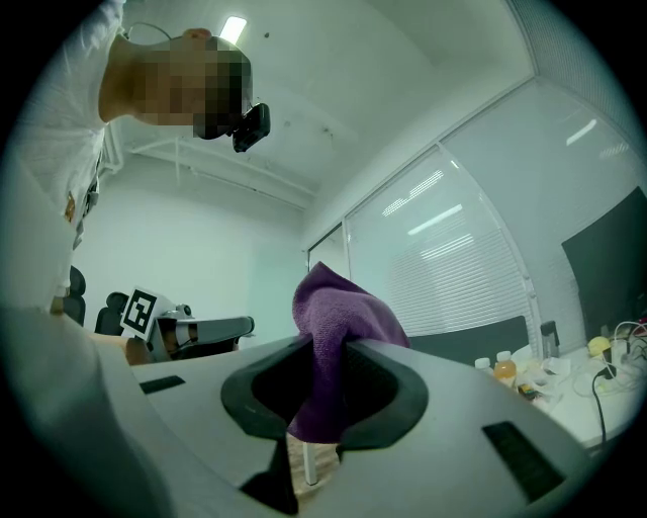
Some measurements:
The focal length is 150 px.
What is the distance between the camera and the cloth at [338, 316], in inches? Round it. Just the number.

4

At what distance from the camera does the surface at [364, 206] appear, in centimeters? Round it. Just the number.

162

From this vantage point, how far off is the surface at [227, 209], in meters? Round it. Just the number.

2.15

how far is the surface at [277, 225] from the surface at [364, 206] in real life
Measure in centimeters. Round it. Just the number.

158

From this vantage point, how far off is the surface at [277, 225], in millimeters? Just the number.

2563

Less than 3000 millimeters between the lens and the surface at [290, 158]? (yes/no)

Yes

